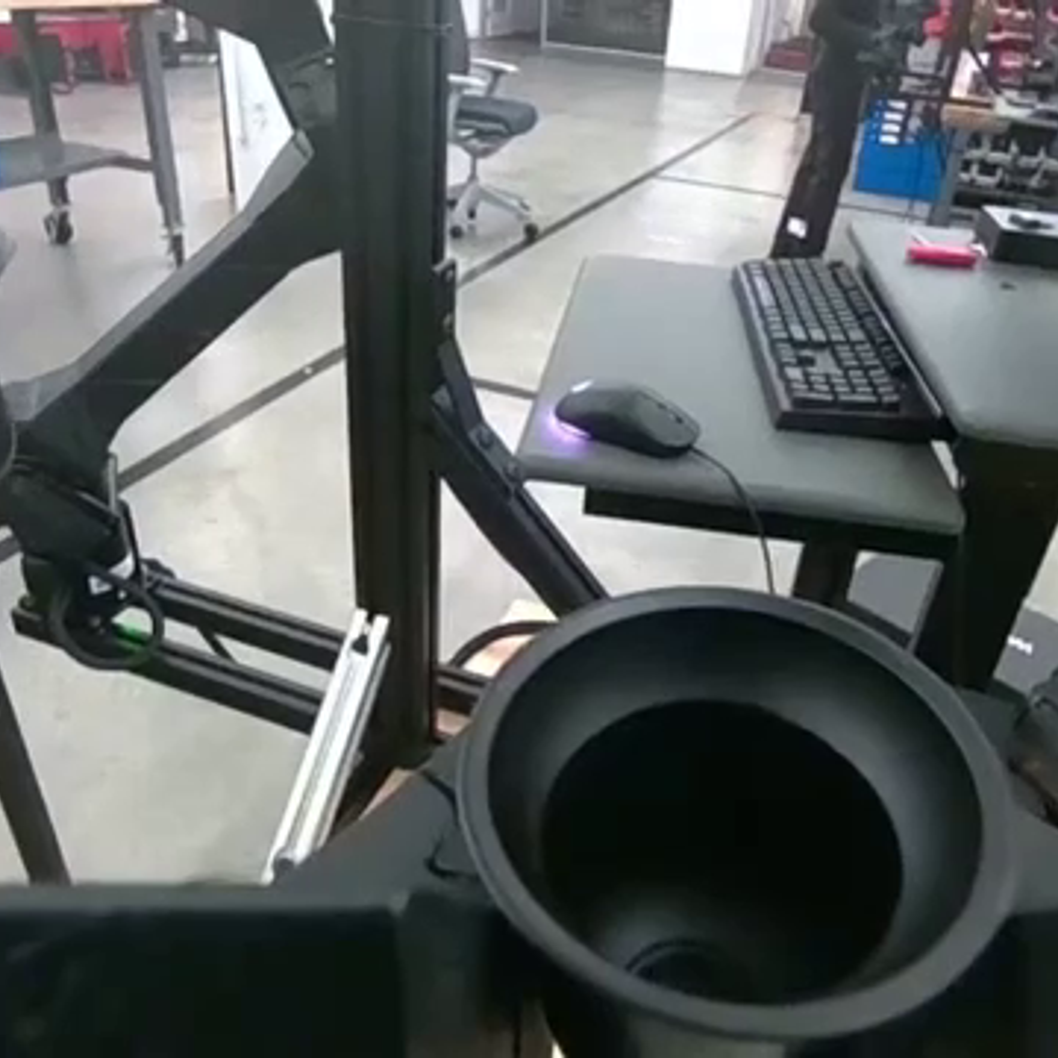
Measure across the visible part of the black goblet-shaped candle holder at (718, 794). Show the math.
True size: about 3.7 cm
Opposite edges: (537, 647), (943, 986)
Apparent size = sqrt((943 - 537)^2 + (986 - 647)^2) = 529 px
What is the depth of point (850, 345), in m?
0.94
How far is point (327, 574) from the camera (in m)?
2.13
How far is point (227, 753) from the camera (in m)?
1.66
